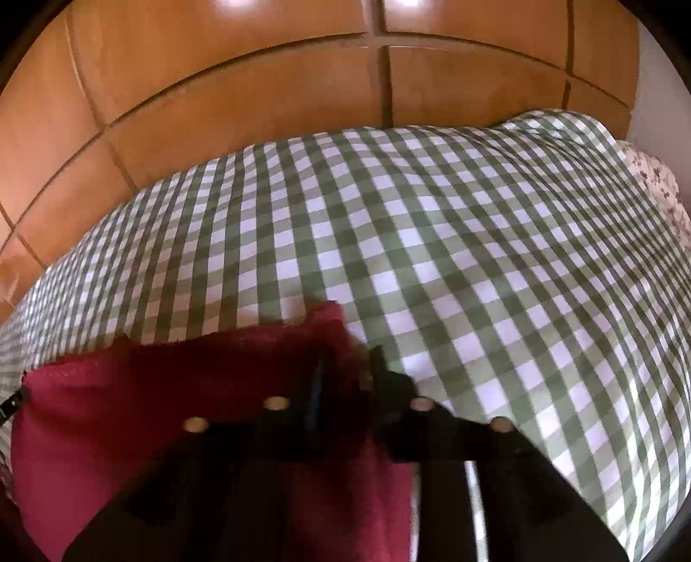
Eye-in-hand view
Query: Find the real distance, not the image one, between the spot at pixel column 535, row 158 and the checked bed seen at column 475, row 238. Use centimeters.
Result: 19.1
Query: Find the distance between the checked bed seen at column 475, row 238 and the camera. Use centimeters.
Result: 17.6
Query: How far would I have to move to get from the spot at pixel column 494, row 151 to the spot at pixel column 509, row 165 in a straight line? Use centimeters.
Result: 2.8
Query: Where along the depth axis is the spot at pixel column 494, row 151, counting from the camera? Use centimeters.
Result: 23.4
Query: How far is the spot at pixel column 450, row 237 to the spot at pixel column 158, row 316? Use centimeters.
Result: 22.7
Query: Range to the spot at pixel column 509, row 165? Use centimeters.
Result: 22.0
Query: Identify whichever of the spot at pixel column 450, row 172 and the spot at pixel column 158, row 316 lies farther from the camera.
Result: spot at pixel column 450, row 172
